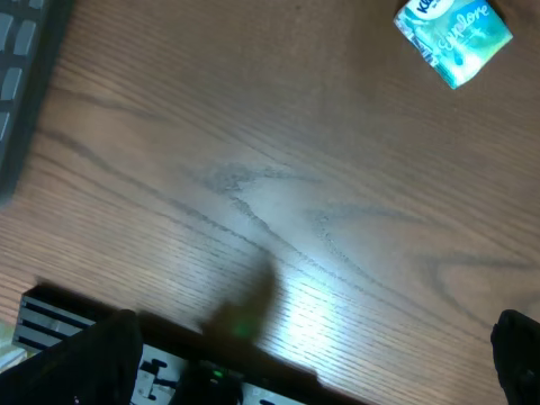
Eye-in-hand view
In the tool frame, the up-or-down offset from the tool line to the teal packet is 2.7 inches up.
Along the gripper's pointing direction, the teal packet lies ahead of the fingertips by 8.9 inches.
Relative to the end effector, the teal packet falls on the right.
